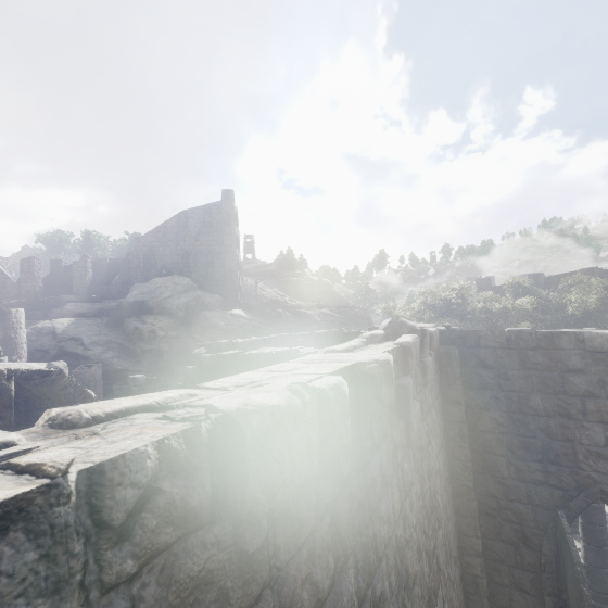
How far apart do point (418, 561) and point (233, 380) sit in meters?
3.35

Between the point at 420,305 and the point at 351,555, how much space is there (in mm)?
29387

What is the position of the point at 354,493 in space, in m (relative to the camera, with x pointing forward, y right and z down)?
(2.24, 0.33, 1.25)

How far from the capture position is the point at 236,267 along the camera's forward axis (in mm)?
37168

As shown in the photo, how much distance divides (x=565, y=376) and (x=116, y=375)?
2701cm

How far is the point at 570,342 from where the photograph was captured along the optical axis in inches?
239

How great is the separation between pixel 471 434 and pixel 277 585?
21.7 feet

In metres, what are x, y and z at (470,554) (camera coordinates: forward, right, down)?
(6.42, 3.17, 4.77)

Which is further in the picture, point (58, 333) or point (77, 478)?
point (58, 333)

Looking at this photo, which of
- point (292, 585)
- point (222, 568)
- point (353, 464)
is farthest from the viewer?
point (353, 464)

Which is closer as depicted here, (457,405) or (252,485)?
(252,485)

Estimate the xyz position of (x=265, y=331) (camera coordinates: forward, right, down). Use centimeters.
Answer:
(3145, -347, 258)

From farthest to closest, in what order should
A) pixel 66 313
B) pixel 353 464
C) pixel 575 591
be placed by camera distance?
1. pixel 66 313
2. pixel 575 591
3. pixel 353 464

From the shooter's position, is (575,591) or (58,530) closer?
(58,530)

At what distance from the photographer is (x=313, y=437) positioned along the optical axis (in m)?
1.48

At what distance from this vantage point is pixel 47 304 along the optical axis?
31648 millimetres

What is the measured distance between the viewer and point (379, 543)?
8.62ft

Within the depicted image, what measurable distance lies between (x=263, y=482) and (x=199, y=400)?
0.49 m

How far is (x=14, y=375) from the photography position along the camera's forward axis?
8608 mm

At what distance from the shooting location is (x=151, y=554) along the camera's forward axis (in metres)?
0.90

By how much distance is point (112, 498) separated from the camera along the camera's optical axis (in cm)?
82

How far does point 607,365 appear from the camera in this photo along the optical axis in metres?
5.84

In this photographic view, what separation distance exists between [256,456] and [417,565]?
363 cm
